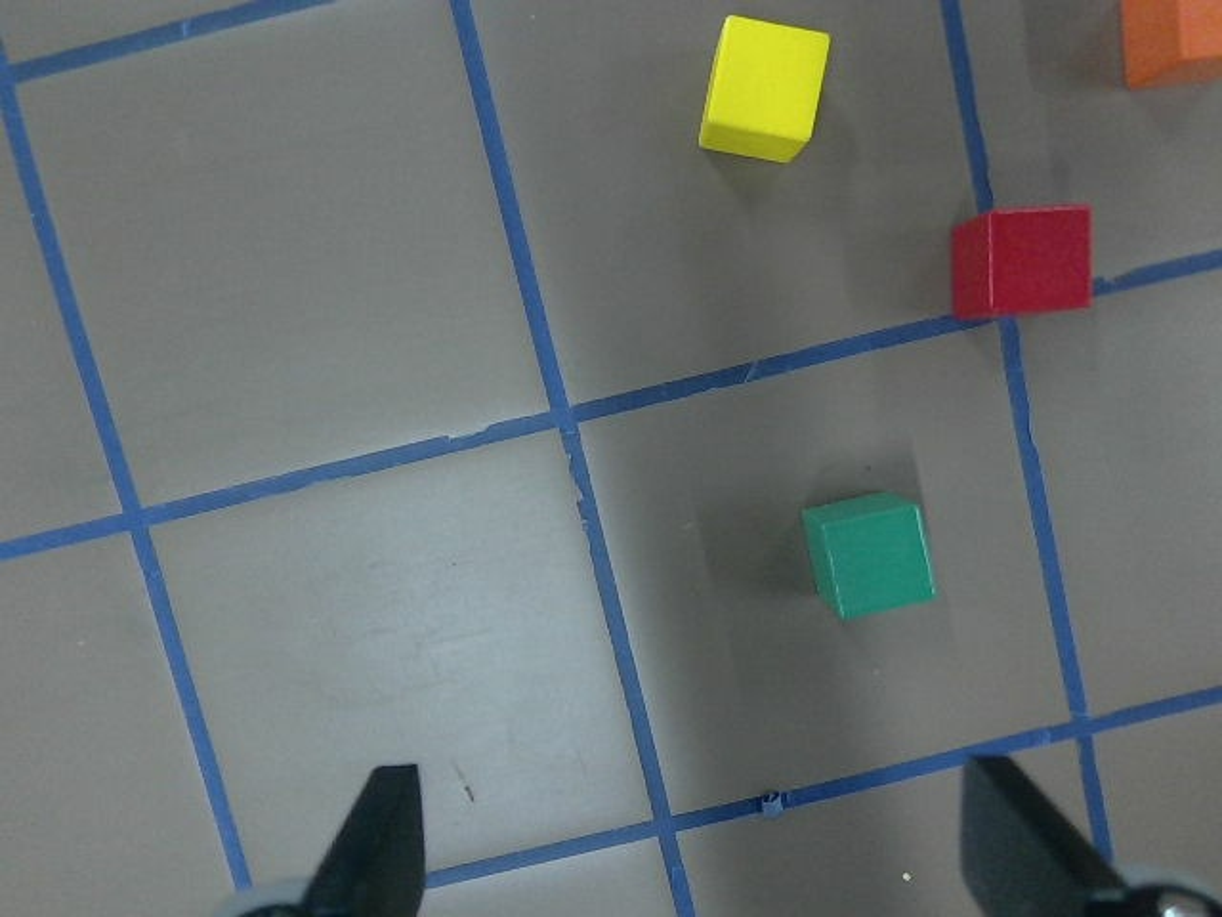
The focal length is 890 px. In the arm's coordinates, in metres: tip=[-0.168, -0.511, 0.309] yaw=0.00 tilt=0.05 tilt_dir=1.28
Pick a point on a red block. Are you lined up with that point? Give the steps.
Red block: pixel (1020, 262)
Going straight down, the gripper lands at: (635, 527)
Error right in the image ≈ 0.184 m
Error up in the image ≈ 0.132 m
Image right, in the arm's axes = (cos(yaw), sin(yaw)) = (cos(0.00), sin(0.00)) = (1.000, 0.000)
Image up, in the arm's axes = (-sin(yaw), cos(yaw)) = (0.000, 1.000)
Move = error right × image right + error up × image up = 0.184 × (1.000, 0.000) + 0.132 × (0.000, 1.000) = (0.184, 0.132) m
New position = tip + move = (-0.168, -0.511) + (0.184, 0.132) = (0.016, -0.379) m
Length of the move = √(0.184² + 0.132²) = 0.226 m
Lined up (within 0.02 m)? 0.226 ≥ 0.02, so no
